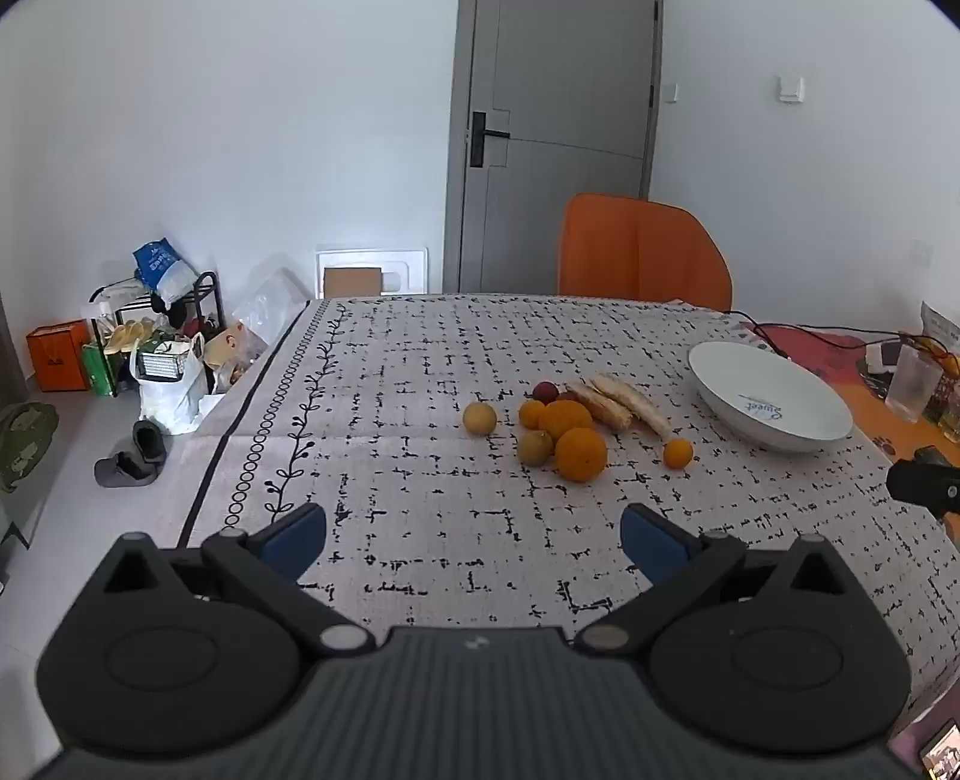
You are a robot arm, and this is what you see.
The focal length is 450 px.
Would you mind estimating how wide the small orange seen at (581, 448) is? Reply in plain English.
Something like 3.8 cm.
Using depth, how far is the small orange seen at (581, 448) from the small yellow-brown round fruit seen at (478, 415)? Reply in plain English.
The distance is about 9.0 cm.
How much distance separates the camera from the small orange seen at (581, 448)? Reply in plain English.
Depth: 31.1 cm.
